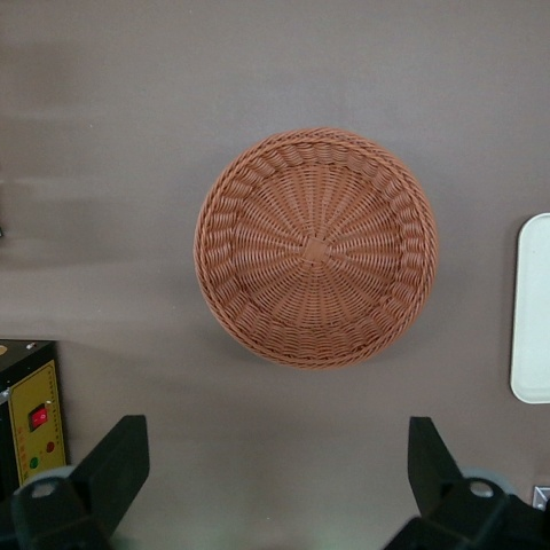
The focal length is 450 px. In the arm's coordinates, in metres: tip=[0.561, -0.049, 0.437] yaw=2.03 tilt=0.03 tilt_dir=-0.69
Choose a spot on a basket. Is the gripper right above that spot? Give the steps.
Basket: pixel (315, 248)
Where the gripper would land: (312, 263)
Gap right in the picture: about 0.006 m
Gap up in the picture: about 0.021 m
Picture right, in the arm's axes = (cos(yaw), sin(yaw)) = (cos(2.03), sin(2.03)) = (-0.443, 0.896)
Picture up, in the arm's axes = (-sin(yaw), cos(yaw)) = (-0.896, -0.443)
Move = gap right * picture right + gap up * picture up = 0.006 * (-0.443, 0.896) + 0.021 * (-0.896, -0.443) = (-0.021, -0.004) m
Target = tip + move = (0.561, -0.049) + (-0.021, -0.004) = (0.540, -0.053) m
Distance to move = sqrt((-0.021)^2 + (-0.004)^2) = 0.021 m
Lined up (within 0.02 m)? 0.021 >= 0.02, so no
